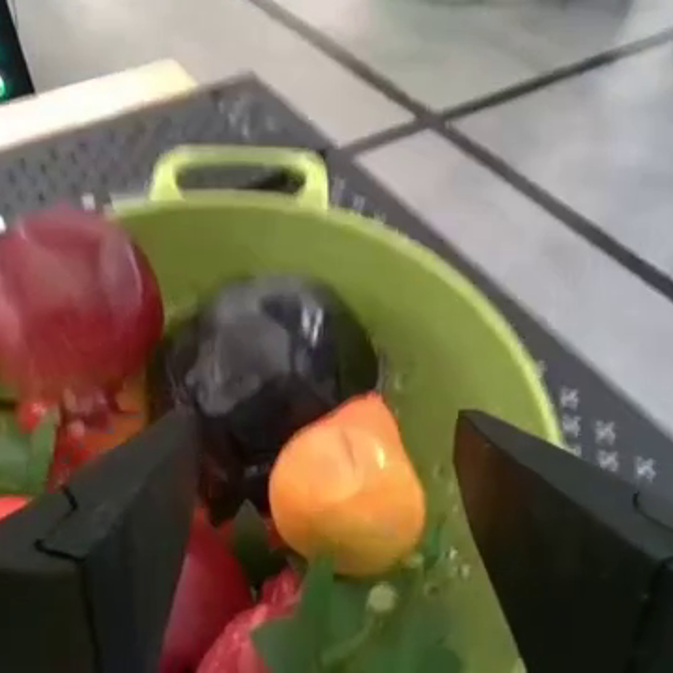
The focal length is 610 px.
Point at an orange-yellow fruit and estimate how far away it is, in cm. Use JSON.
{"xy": [346, 492], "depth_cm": 11.4}
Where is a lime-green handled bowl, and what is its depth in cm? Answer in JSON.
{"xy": [217, 236], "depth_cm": 17.9}
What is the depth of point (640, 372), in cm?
142.1
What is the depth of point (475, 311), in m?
0.150
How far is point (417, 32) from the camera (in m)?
2.595
